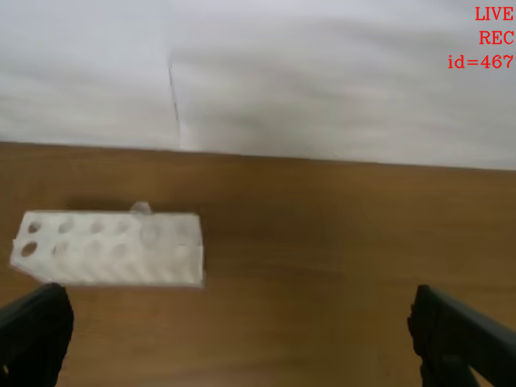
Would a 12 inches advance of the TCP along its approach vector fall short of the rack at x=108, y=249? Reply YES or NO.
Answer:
NO
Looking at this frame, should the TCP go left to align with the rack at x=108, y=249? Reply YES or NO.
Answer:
YES
